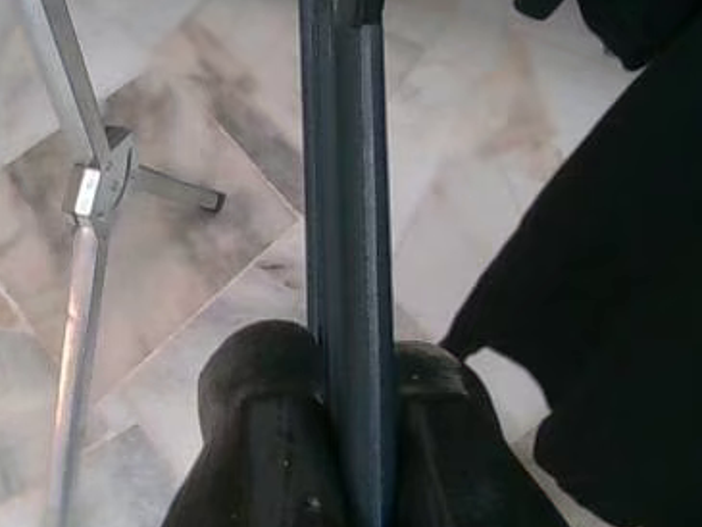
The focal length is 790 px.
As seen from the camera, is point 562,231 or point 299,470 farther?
point 562,231

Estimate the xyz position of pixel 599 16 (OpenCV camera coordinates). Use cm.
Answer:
(14.3, -14.4, 47.8)

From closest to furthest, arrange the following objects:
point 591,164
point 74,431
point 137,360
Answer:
point 591,164, point 74,431, point 137,360

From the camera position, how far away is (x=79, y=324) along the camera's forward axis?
1.998 ft

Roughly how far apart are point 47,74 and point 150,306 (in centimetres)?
44.1

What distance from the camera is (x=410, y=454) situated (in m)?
0.071

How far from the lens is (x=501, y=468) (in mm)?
69

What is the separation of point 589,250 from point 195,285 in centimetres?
48.8

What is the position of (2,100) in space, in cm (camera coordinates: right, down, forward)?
(-45.6, -21.4, 98.9)

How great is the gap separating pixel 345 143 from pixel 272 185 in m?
0.922

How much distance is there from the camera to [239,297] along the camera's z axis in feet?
2.919

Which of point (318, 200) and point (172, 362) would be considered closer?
point (318, 200)

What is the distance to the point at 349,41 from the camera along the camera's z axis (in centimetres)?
8.1

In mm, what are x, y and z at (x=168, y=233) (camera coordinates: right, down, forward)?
(-219, -36, 921)

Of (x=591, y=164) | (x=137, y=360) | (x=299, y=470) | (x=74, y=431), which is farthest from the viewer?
(x=137, y=360)

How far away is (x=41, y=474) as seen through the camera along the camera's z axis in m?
0.740

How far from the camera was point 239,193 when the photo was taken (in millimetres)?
974

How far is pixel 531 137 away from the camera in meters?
1.117

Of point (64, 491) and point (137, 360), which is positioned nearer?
point (64, 491)

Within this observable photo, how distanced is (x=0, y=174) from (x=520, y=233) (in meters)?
0.648

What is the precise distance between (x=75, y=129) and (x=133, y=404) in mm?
377

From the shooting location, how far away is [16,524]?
709 millimetres

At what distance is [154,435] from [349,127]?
756mm
